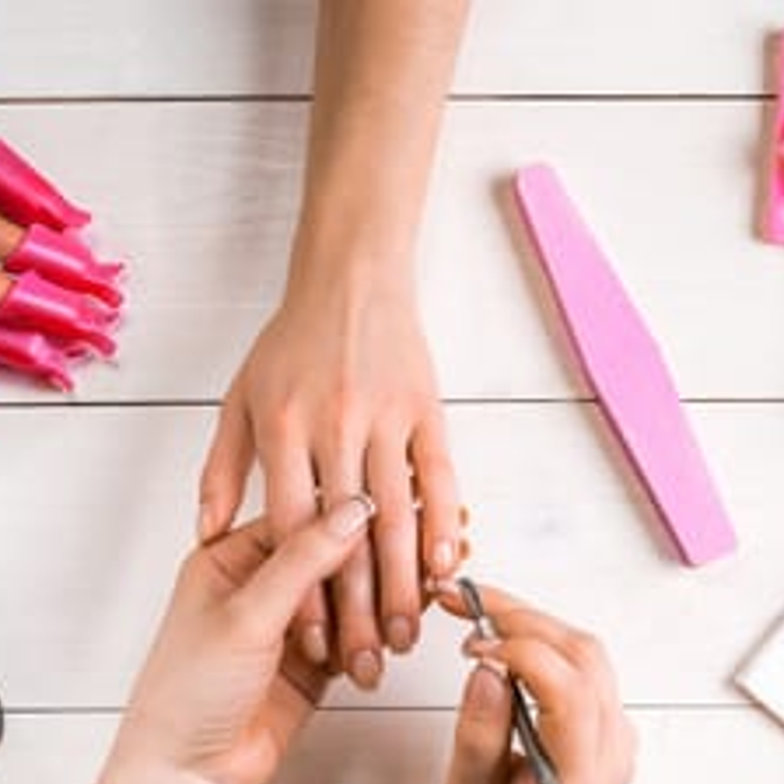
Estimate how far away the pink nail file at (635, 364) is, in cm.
78.0
